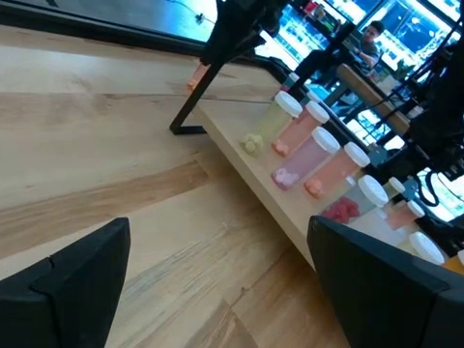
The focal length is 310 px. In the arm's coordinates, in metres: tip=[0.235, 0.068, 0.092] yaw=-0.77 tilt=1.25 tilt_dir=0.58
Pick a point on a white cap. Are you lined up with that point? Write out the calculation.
White cap: pixel (371, 188)
Spot straight below the gripper: (100, 333)
Offset right in the picture ≈ 0.158 m
Offset up in the picture ≈ 0.110 m
Picture right, in the arm's axes = (cos(yaw), sin(yaw)) = (cos(-0.77), sin(-0.77)) = (0.718, -0.696)
Picture up, in the arm's axes = (-sin(yaw), cos(yaw)) = (0.696, 0.718)
Move = offset right × picture right + offset up × picture up = 0.158 × (0.718, -0.696) + 0.110 × (0.696, 0.718) = (0.190, -0.031) m
Goal = tip + move = (0.235, 0.068) + (0.190, -0.031) = (0.425, 0.037) m
Length of the move = √(0.190² + (-0.031)²) = 0.193 m
Lined up (within 0.02 m)? 0.193 ≥ 0.02, so no
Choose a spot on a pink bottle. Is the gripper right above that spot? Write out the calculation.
Pink bottle: pixel (321, 145)
Spot straight below the gripper: (100, 333)
Offset right in the picture ≈ 0.122 m
Offset up in the picture ≈ 0.146 m
Picture right, in the arm's axes = (cos(yaw), sin(yaw)) = (cos(-0.77), sin(-0.77)) = (0.718, -0.696)
Picture up, in the arm's axes = (-sin(yaw), cos(yaw)) = (0.696, 0.718)
Move = offset right × picture right + offset up × picture up = 0.122 × (0.718, -0.696) + 0.146 × (0.696, 0.718) = (0.189, 0.020) m
Goal = tip + move = (0.235, 0.068) + (0.189, 0.020) = (0.424, 0.088) m
Length of the move = √(0.189² + 0.020²) = 0.190 m
Lined up (within 0.02 m)? 0.190 ≥ 0.02, so no
